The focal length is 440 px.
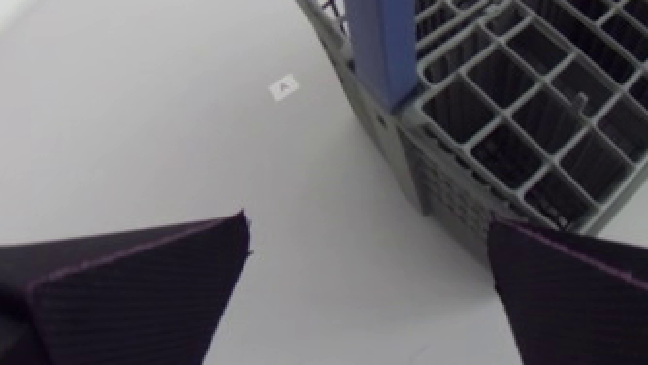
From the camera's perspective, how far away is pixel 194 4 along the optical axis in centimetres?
35.3

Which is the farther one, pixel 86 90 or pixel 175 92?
pixel 86 90

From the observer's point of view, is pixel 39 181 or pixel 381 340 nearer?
pixel 381 340

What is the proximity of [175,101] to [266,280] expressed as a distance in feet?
0.508

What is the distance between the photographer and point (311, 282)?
0.240 m

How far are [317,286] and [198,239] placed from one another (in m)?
0.159

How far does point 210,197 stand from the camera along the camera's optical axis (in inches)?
10.91

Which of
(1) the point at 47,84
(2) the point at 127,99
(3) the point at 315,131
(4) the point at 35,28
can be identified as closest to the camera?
(3) the point at 315,131

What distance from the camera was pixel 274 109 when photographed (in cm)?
28.7

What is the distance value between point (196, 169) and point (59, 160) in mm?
154

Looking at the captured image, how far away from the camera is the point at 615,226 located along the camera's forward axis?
0.652 ft

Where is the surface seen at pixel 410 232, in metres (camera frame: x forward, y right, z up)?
(0.234, 0.046, -0.027)

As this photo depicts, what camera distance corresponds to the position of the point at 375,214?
0.798ft

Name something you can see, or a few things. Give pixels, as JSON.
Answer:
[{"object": "cutlery basket", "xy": [598, 30]}]

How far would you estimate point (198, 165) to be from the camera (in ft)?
0.946

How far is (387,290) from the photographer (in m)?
0.227

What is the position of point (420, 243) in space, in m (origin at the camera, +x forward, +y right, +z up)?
(0.230, 0.050, -0.033)

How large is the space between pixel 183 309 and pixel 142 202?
0.234 metres
